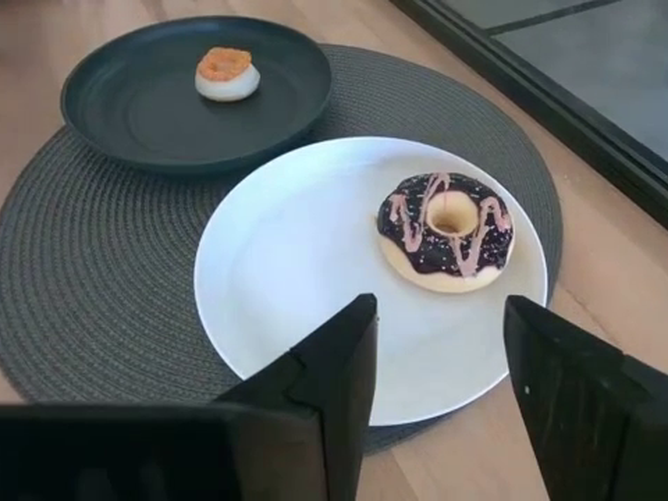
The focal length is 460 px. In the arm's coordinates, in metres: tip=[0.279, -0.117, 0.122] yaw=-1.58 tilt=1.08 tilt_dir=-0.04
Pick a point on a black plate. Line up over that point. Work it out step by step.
Black plate: pixel (146, 118)
Spot straight below the gripper: (404, 477)
Gap right in the picture ≈ -0.190 m
Gap up in the picture ≈ 0.234 m
Picture right, in the arm's axes = (cos(yaw), sin(yaw)) = (cos(-1.58), sin(-1.58)) = (-0.009, -1.000)
Picture up, in the arm's axes = (-sin(yaw), cos(yaw)) = (1.000, -0.009)
Move = gap right × picture right + gap up × picture up = -0.190 × (-0.009, -1.000) + 0.234 × (1.000, -0.009) = (0.236, 0.188) m
Target = tip + move = (0.279, -0.117) + (0.236, 0.188) = (0.515, 0.071) m
Length of the move = √(0.236² + 0.188²) = 0.302 m
Lined up to begin with (within 0.02 m)? 0.302 ≥ 0.02, so no
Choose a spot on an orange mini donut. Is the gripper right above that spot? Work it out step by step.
Orange mini donut: pixel (224, 73)
Spot straight below the gripper: (404, 477)
Gap right in the picture ≈ -0.136 m
Gap up in the picture ≈ 0.268 m
Picture right, in the arm's axes = (cos(yaw), sin(yaw)) = (cos(-1.58), sin(-1.58)) = (-0.009, -1.000)
Picture up, in the arm's axes = (-sin(yaw), cos(yaw)) = (1.000, -0.009)
Move = gap right × picture right + gap up × picture up = -0.136 × (-0.009, -1.000) + 0.268 × (1.000, -0.009) = (0.269, 0.134) m
Target = tip + move = (0.279, -0.117) + (0.269, 0.134) = (0.548, 0.017) m
Length of the move = √(0.269² + 0.134²) = 0.301 m
Lined up (within 0.02 m)? 0.301 ≥ 0.02, so no
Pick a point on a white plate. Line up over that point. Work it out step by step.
White plate: pixel (285, 306)
Spot straight below the gripper: (404, 477)
Gap right in the picture ≈ -0.065 m
Gap up in the picture ≈ 0.080 m
Picture right, in the arm's axes = (cos(yaw), sin(yaw)) = (cos(-1.58), sin(-1.58)) = (-0.009, -1.000)
Picture up, in the arm's axes = (-sin(yaw), cos(yaw)) = (1.000, -0.009)
Move = gap right × picture right + gap up × picture up = -0.065 × (-0.009, -1.000) + 0.080 × (1.000, -0.009) = (0.081, 0.064) m
Target = tip + move = (0.279, -0.117) + (0.081, 0.064) = (0.360, -0.053) m
Length of the move = √(0.081² + 0.064²) = 0.103 m
Lined up to begin with (within 0.02 m)? 0.103 ≥ 0.02, so no
